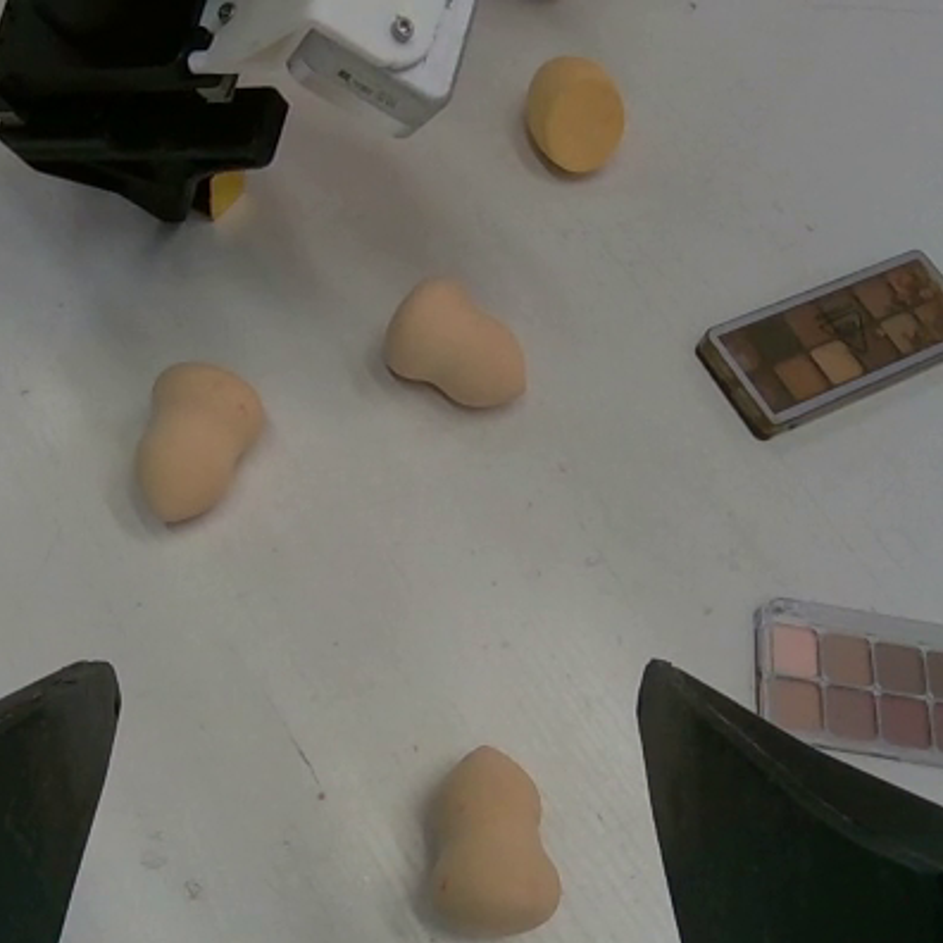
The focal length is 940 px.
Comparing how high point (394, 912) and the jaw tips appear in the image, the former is lower.
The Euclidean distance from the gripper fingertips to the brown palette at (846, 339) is 13.5 inches.
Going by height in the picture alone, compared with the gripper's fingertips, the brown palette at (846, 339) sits higher.
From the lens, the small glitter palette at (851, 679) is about 13.4 inches away.
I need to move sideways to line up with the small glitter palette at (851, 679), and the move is 6.5 inches right.
